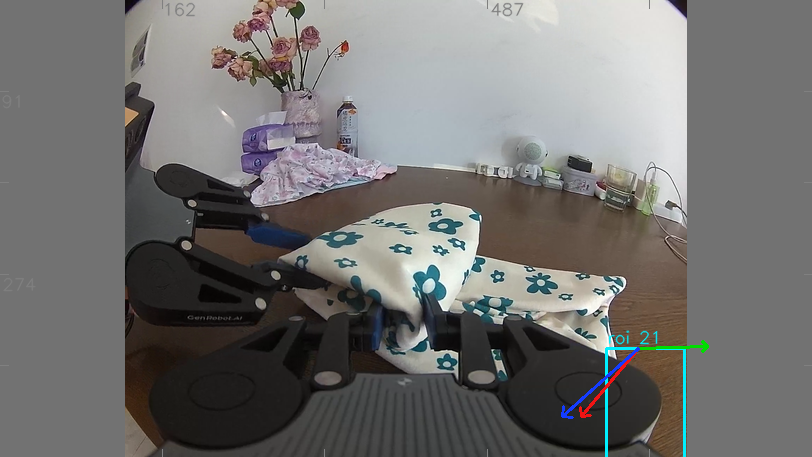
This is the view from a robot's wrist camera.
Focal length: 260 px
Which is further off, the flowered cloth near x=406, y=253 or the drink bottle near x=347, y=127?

the drink bottle

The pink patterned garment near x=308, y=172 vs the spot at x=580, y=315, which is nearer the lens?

the spot at x=580, y=315

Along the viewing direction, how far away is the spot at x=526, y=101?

approximately 61.7 centimeters

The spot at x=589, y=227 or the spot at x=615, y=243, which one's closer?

the spot at x=615, y=243

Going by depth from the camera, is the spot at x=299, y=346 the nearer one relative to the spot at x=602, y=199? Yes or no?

yes

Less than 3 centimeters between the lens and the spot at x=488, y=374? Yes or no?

no

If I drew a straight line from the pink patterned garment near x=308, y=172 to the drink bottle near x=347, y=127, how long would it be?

approximately 25.7 centimeters

